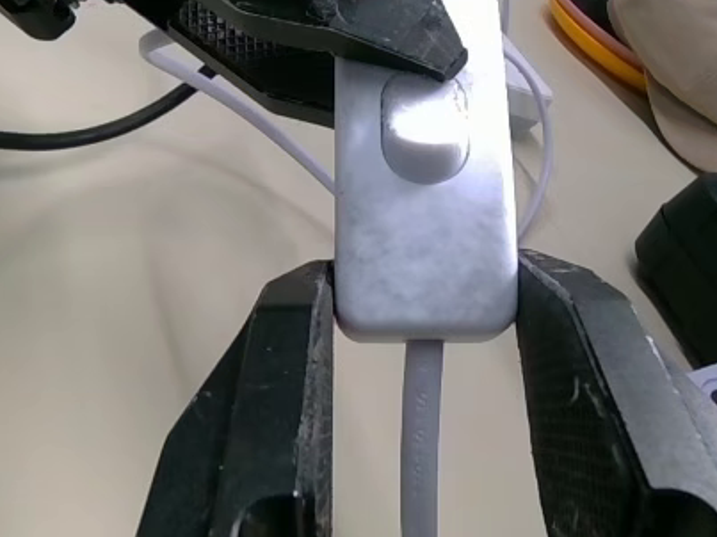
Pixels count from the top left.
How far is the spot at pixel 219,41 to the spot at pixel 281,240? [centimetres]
About 14 centimetres.
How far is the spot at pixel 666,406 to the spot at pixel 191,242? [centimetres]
About 20 centimetres.
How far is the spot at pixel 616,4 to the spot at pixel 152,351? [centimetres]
About 52 centimetres.
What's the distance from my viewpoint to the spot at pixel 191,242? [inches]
I'd say 10 inches.
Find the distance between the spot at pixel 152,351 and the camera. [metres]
Close to 0.21 metres.
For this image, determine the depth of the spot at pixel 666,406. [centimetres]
Estimated at 7 centimetres.
